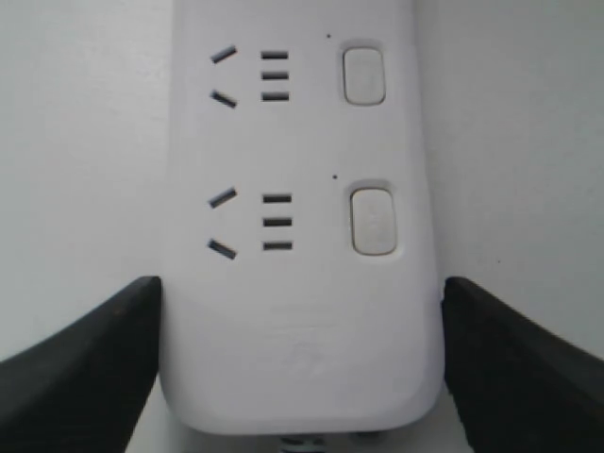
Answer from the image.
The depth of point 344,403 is 10.9 centimetres.
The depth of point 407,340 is 11.3 centimetres.
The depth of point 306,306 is 11.3 centimetres.
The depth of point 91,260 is 14.3 centimetres.
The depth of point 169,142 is 12.6 centimetres.
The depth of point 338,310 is 11.3 centimetres.
